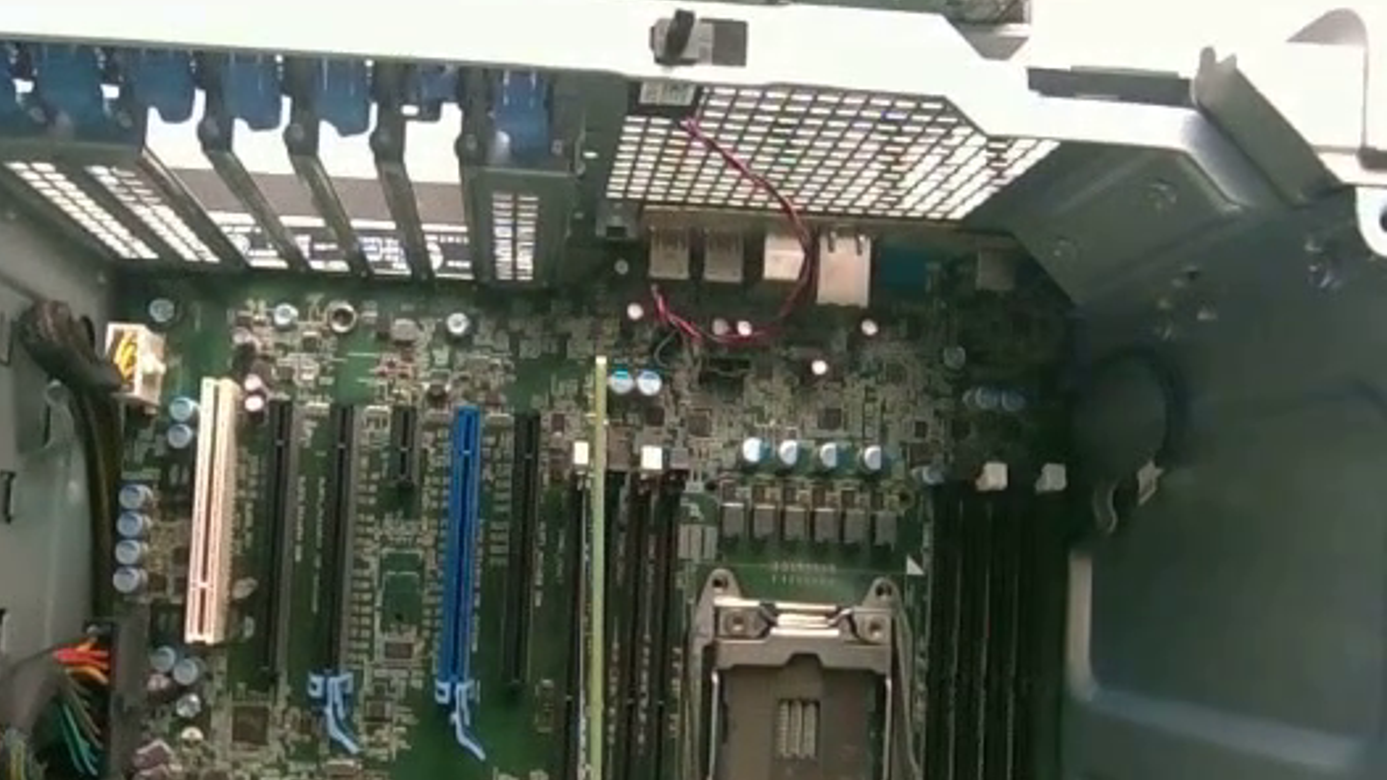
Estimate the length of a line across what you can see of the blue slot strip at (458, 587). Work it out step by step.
Physical size ≈ 10.8 cm
Opposite edges: (457, 412), (460, 744)
Size in the image = √((460 − 457)² + (744 − 412)²) = 332 px
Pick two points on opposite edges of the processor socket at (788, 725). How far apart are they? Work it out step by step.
Physical size ≈ 7.3 cm
Opposite edges: (689, 720), (905, 733)
Size in the image = √((905 − 689)² + (733 − 720)²) = 216 px
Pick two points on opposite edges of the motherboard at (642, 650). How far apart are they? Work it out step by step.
Physical size ≈ 30.3 cm
Opposite edges: (152, 658), (1057, 645)
Size in the image = √((1057 − 152)² + (658 − 645)²) = 905 px
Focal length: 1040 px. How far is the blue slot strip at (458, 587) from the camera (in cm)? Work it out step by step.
Depth = focal length × physical size / size in the image = 1040 × 10.8 / 332 = 33.8 cm
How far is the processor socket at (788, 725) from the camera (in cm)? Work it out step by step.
Depth = focal length × physical size / size in the image = 1040 × 7.3 / 216 = 35.1 cm
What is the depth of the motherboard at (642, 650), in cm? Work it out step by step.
Depth = focal length × physical size / size in the image = 1040 × 30.3 / 905 = 34.8 cm
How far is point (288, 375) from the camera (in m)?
0.349
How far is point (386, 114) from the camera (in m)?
0.242
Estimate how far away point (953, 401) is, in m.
0.355
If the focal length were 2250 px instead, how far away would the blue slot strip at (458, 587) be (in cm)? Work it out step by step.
Depth = focal length × physical size / size in the image = 2250 × 10.8 / 332 = 73.2 cm
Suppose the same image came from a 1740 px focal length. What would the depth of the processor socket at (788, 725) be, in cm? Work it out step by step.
Depth = focal length × physical size / size in the image = 1740 × 7.3 / 216 = 58.8 cm
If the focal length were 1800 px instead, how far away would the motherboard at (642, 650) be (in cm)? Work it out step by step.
Depth = focal length × physical size / size in the image = 1800 × 30.3 / 905 = 60.3 cm
